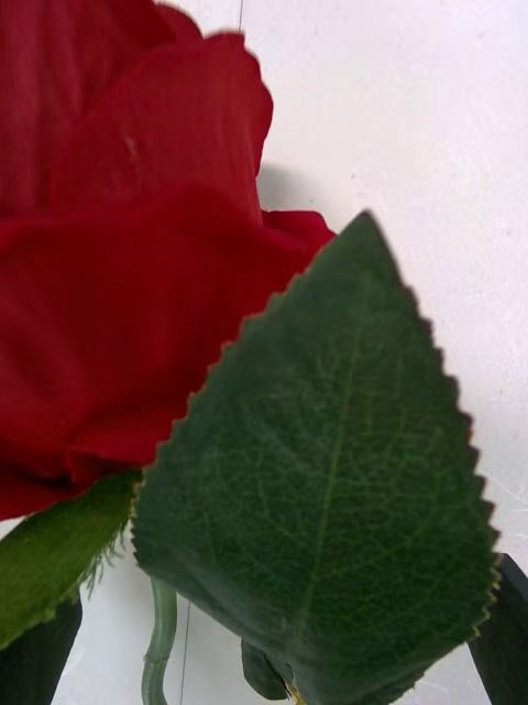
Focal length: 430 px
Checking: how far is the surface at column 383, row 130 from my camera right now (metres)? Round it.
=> The depth of the surface at column 383, row 130 is 0.10 metres.
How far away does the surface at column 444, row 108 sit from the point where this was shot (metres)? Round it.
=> The camera is separated from the surface at column 444, row 108 by 0.10 metres.
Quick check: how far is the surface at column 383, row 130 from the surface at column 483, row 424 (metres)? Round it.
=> Going straight from the surface at column 383, row 130 to the surface at column 483, row 424 covers 0.08 metres.
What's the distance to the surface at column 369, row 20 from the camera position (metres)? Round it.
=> The depth of the surface at column 369, row 20 is 0.09 metres.
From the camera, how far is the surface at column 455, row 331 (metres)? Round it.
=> Along the camera's viewing axis, the surface at column 455, row 331 is 0.11 metres out.
